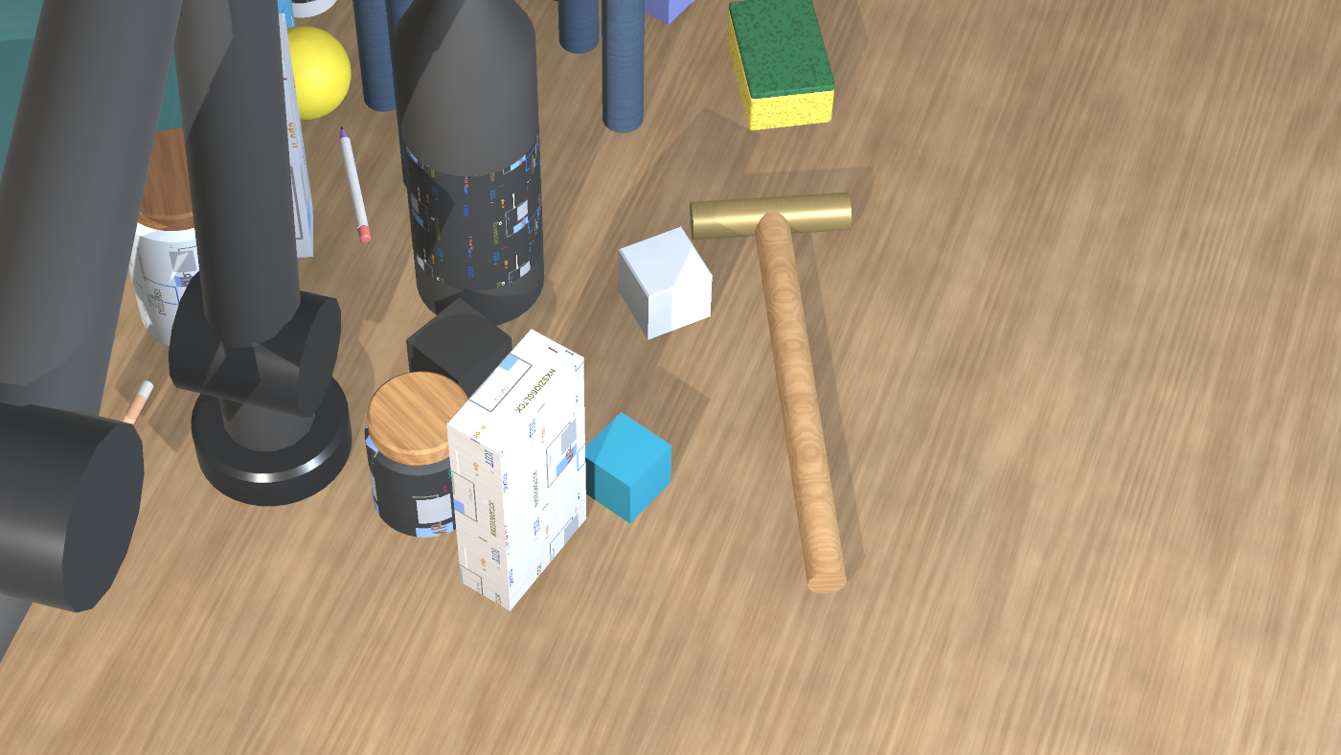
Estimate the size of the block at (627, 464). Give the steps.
Actual size ≈ 5.6 cm
Endpoints: (601, 503), (650, 432)
Size in pixels = √((650 − 601)² + (503 − 432)²) = 86 px
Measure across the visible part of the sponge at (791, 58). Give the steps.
Actual size ≈ 6.7 cm
Endpoints: (735, 72), (825, 50)
Size in pixels = √((825 − 735)² + (72 − 50)²) = 93 px
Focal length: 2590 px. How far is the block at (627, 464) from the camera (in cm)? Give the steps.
Distance = focal length × actual size ÷ size in pixels = 2590 × 5.6 ÷ 86 = 168.7 cm
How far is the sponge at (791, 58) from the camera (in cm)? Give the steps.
Distance = focal length × actual size ÷ size in pixels = 2590 × 6.7 ÷ 93 = 186.6 cm
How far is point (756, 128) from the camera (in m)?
1.859
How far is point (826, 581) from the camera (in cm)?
161.6
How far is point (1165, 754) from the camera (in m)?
1.564
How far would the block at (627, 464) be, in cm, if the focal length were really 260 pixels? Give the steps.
Distance = focal length × actual size ÷ size in pixels = 260 × 5.6 ÷ 86 = 16.9 cm
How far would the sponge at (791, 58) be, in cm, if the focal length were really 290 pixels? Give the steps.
Distance = focal length × actual size ÷ size in pixels = 290 × 6.7 ÷ 93 = 20.9 cm
